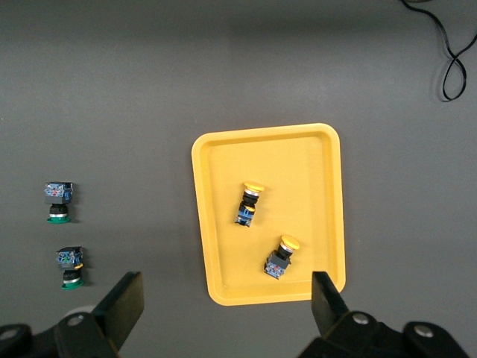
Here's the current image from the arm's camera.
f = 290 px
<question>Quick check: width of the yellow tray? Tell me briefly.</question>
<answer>Probably around 267 mm.</answer>
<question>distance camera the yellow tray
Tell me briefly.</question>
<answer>Roughly 545 mm from the viewpoint.</answer>
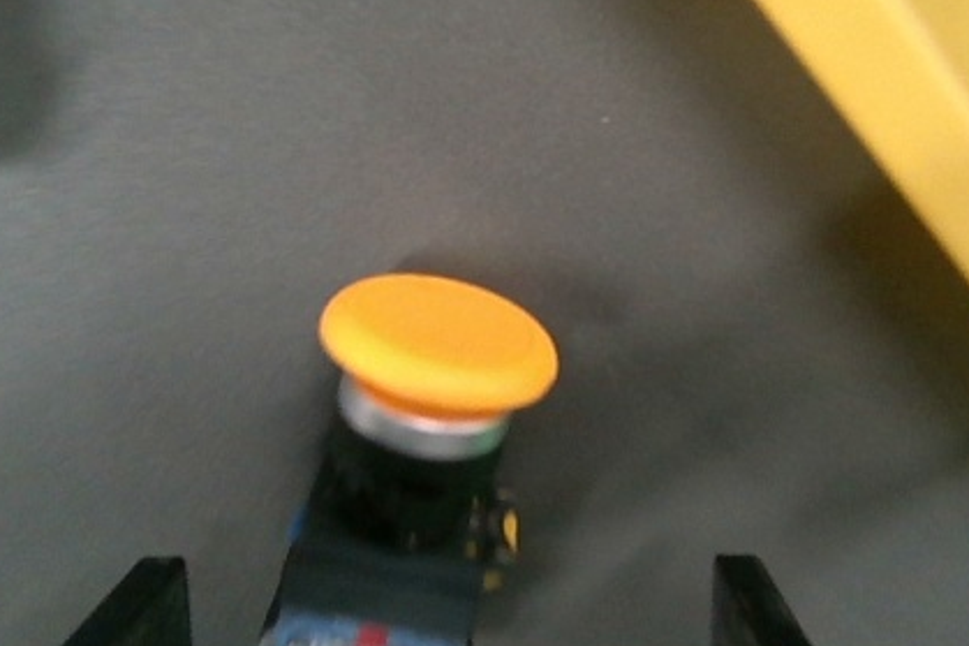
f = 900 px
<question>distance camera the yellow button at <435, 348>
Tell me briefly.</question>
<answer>Roughly 144 mm from the viewpoint.</answer>
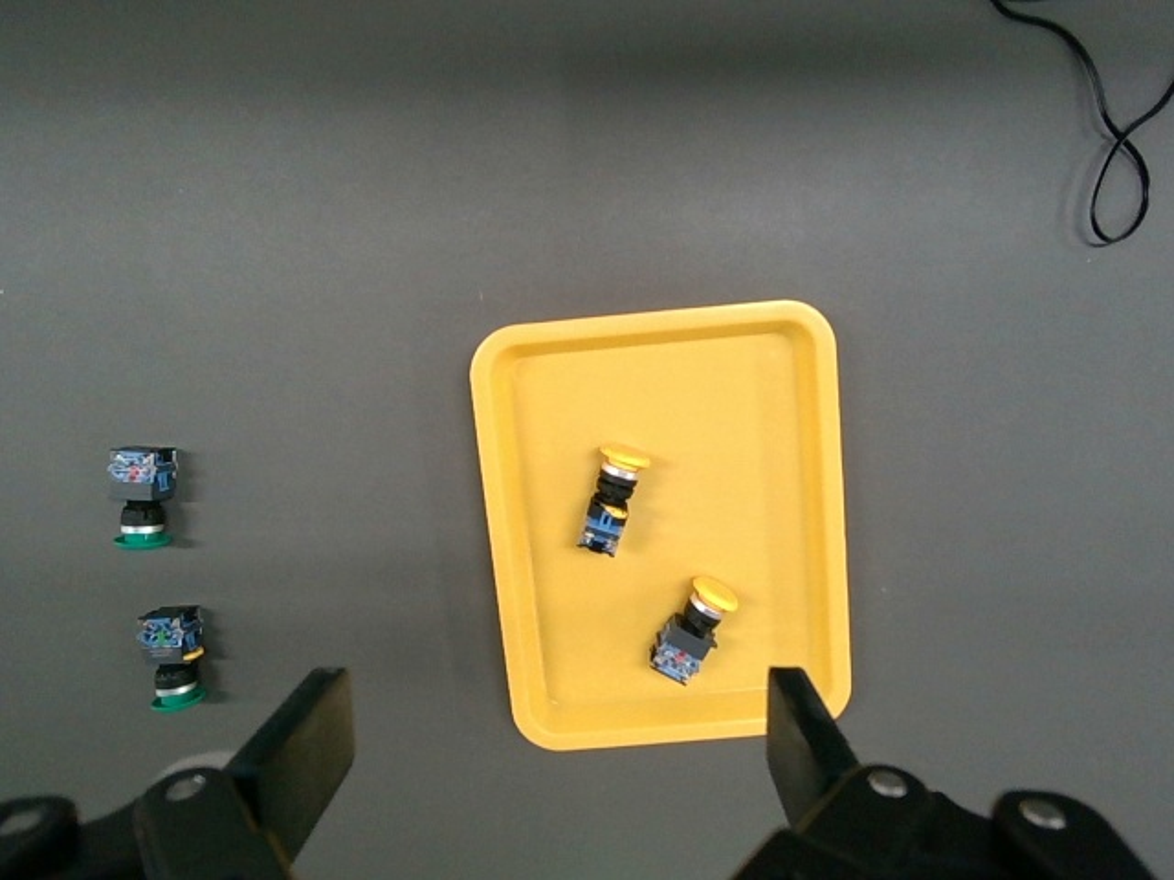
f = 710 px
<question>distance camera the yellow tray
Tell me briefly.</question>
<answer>Roughly 543 mm from the viewpoint.</answer>
